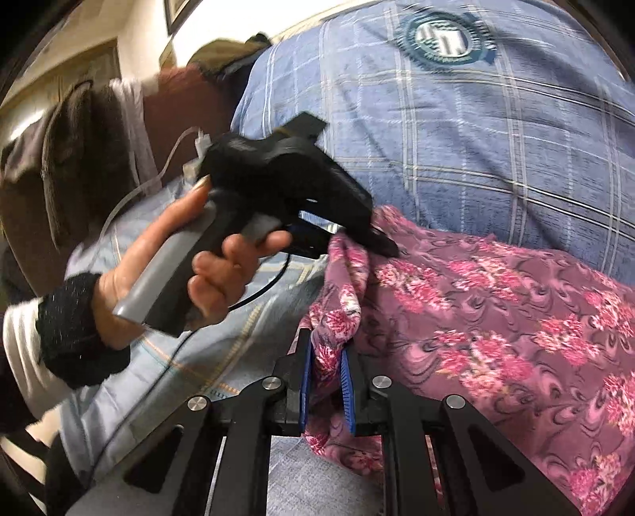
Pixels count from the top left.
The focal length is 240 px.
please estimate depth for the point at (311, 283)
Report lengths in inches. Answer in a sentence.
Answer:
Relative to the camera, the point at (311, 283) sits at a depth of 11.0 inches.
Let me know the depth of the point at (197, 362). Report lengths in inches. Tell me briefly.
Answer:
The point at (197, 362) is at a depth of 8.4 inches.
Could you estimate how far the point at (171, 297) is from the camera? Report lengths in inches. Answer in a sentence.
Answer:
Seen from the camera, the point at (171, 297) lies at a depth of 4.5 inches.
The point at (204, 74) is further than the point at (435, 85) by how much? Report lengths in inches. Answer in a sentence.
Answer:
How much farther the point at (204, 74) is than the point at (435, 85) from the camera: 9.7 inches.
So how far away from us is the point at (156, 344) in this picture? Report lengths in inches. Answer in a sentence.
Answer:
Along the camera's viewing axis, the point at (156, 344) is 9.6 inches out.
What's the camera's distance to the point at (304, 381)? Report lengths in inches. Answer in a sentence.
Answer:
The point at (304, 381) lies at roughly 3.1 inches from the camera.
